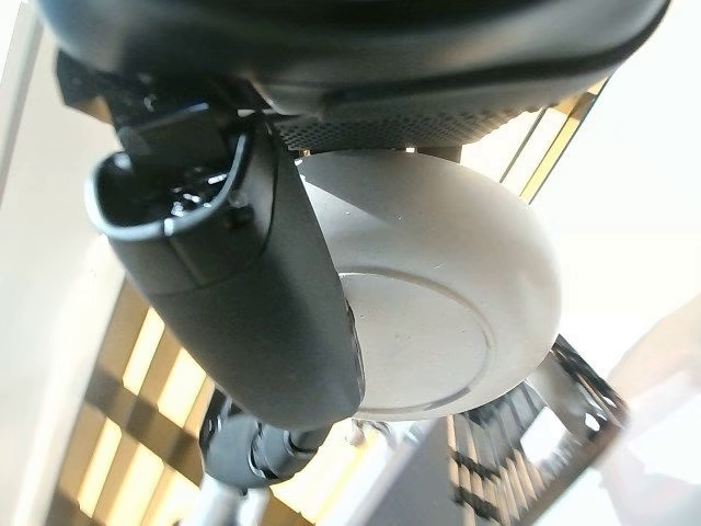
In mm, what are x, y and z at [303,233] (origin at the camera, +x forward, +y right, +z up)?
(64, -9, 8)

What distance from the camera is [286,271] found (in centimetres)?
5.9

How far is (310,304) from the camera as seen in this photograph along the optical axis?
0.067 metres

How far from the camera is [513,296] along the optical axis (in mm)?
112

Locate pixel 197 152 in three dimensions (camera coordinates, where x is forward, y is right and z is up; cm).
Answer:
(5.1, -2.4, 1.8)

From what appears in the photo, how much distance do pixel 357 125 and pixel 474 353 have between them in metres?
0.093

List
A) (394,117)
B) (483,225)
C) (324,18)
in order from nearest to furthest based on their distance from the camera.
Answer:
(324,18) < (394,117) < (483,225)

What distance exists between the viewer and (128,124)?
0.050m

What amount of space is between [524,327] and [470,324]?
0.019 m

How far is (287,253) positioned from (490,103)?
0.143ft

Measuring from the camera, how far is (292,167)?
6.3 cm

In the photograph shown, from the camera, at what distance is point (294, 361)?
0.073 metres

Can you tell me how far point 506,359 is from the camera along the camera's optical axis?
0.124 metres

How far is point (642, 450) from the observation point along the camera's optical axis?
0.661 ft

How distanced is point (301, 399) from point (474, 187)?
0.260ft

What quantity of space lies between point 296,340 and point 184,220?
0.106ft

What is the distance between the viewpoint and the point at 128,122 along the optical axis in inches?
1.97

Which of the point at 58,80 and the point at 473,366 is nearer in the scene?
the point at 58,80

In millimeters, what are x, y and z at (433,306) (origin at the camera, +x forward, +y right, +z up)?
(111, 27, -11)

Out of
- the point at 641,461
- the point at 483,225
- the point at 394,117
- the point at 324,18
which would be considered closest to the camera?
the point at 324,18

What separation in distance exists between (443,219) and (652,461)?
21.3cm

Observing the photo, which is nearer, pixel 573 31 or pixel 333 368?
pixel 573 31

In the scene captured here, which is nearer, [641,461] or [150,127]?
[150,127]
